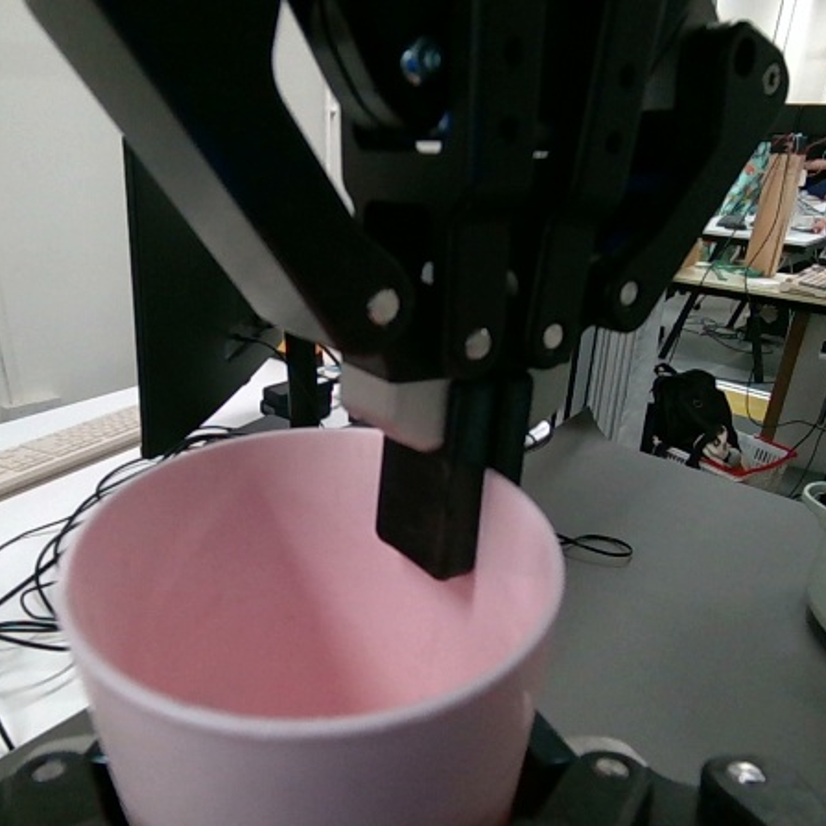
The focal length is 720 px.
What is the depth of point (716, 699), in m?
0.655
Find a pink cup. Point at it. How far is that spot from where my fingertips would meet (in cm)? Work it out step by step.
Where the fingertips would meet: at (338, 720), depth ≈ 16.4 cm
Pink cup: at (270, 607), depth ≈ 15.4 cm
Forward = object depth − fingertip depth = 15.4 − 16.4 = -1.0 cm
Right of the fingertips ≈ -1.4 cm
Down from the fingertips ≈ -2.8 cm
Distance = √(forward² + right² + down²) = √((-1.0)² + (-1.4)² + (-2.8)²) = 3.3 cm
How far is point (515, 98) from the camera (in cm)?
10.7
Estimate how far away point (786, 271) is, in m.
2.455
